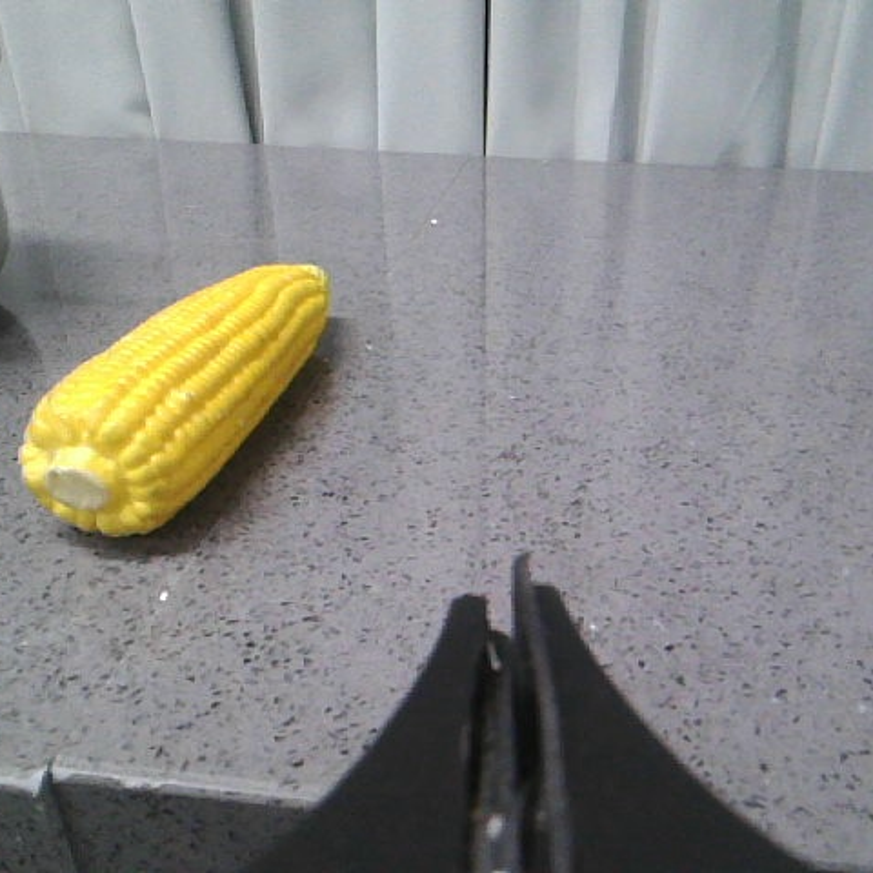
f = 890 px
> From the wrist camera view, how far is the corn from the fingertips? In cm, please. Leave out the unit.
16.6
